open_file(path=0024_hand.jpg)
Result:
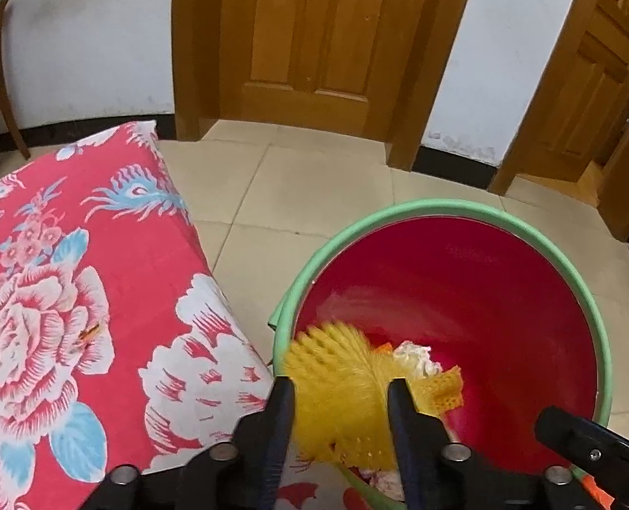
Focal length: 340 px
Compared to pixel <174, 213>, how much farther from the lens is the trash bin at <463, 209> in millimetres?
about 45 millimetres

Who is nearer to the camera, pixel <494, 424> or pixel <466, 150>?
pixel <494, 424>

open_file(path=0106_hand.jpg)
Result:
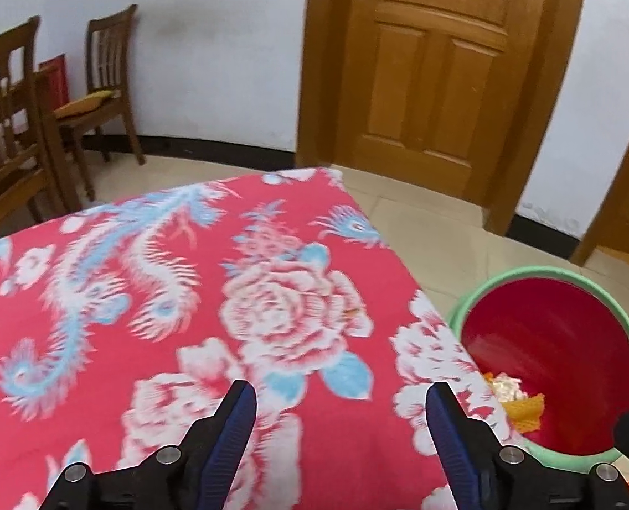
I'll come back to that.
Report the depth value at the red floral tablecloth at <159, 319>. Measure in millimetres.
about 250 millimetres

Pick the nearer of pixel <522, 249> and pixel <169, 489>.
pixel <169, 489>

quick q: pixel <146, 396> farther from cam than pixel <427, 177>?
no

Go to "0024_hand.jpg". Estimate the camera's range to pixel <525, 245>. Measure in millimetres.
about 247 millimetres

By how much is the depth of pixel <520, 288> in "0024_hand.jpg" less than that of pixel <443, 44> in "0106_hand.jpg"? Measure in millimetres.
888 millimetres

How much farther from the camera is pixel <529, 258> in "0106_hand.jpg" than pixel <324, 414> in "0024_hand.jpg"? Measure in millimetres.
1108 millimetres

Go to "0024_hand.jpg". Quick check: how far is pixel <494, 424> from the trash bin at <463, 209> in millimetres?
about 249 millimetres

